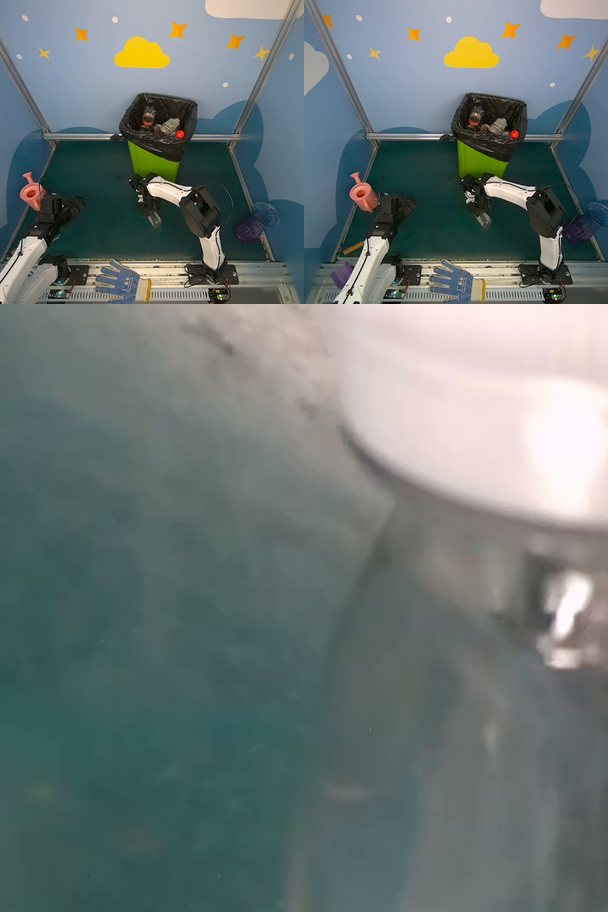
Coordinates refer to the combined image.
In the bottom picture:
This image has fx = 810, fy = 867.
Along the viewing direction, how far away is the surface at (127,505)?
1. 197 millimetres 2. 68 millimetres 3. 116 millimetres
3
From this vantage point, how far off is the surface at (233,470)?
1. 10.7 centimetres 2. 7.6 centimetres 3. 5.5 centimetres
1
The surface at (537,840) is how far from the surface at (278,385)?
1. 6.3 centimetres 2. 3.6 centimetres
1
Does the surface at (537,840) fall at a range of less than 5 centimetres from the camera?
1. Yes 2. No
2
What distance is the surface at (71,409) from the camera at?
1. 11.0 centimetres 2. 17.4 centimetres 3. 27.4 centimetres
1
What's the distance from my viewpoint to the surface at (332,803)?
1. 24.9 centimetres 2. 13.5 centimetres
2
